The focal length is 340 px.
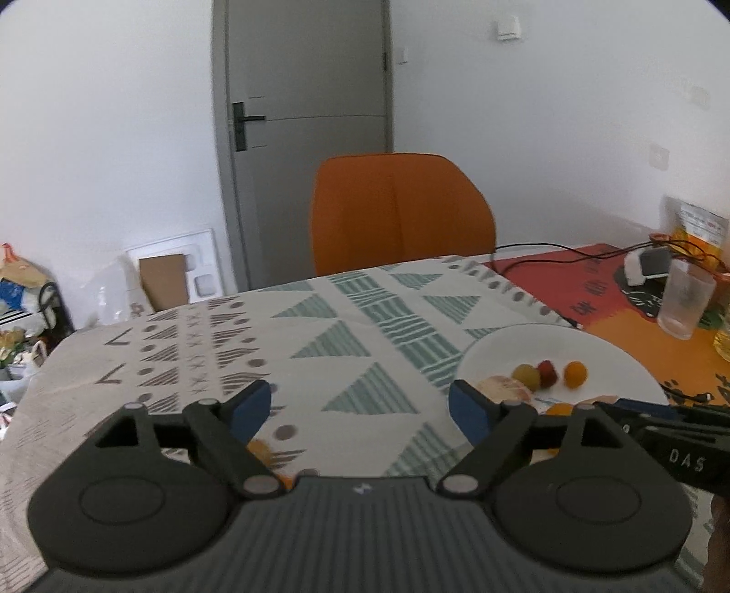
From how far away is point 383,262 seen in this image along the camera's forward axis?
778 millimetres

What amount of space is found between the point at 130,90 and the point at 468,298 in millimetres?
1652

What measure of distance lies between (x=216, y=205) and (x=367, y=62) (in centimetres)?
104.8

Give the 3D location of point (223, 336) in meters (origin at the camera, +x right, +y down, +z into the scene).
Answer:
(-0.163, 0.037, 0.375)

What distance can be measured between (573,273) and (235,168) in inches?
56.70

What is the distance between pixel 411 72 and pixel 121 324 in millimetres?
1563

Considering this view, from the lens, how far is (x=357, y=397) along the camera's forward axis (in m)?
0.29

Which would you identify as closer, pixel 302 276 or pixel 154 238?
pixel 154 238

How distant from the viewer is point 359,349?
1.151ft

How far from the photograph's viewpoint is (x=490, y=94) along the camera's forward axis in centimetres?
95.8

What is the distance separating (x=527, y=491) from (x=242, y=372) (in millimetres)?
304

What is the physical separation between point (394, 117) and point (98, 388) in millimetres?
1725

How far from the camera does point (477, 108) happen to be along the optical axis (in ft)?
3.41

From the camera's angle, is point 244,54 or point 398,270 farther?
point 244,54

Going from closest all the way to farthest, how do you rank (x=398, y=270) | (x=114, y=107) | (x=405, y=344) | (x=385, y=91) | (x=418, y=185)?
(x=405, y=344)
(x=398, y=270)
(x=418, y=185)
(x=114, y=107)
(x=385, y=91)

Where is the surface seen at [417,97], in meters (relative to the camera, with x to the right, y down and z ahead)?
(0.255, -0.957, 1.347)

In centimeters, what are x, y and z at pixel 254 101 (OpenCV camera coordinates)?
(-49.6, -93.8, 130.3)

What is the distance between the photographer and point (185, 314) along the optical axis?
1.390 feet

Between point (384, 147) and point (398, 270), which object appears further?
point (384, 147)

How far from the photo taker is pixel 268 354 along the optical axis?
13.57 inches

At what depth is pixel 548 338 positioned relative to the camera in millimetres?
308

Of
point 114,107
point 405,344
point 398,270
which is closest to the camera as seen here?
point 405,344

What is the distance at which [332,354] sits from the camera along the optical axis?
345 millimetres
